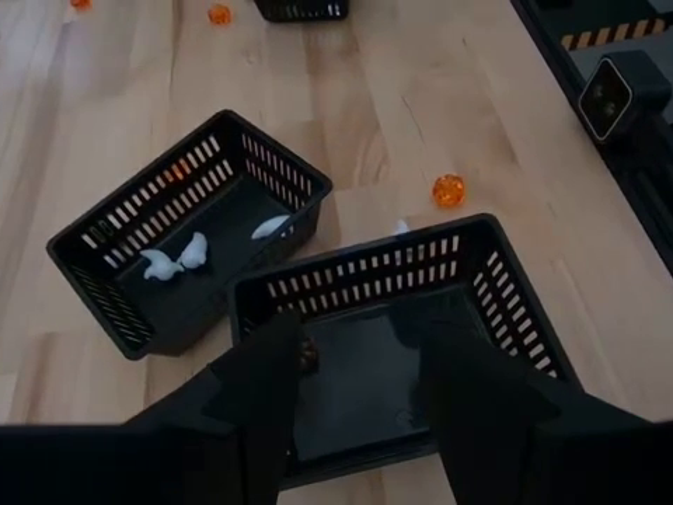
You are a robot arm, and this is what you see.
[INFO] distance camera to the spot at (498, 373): 0.073 m
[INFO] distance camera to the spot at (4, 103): 0.446 m
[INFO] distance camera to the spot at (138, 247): 0.322 m
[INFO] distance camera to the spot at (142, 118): 0.409 m
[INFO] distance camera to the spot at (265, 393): 0.069 m
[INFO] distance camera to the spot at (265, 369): 0.072 m
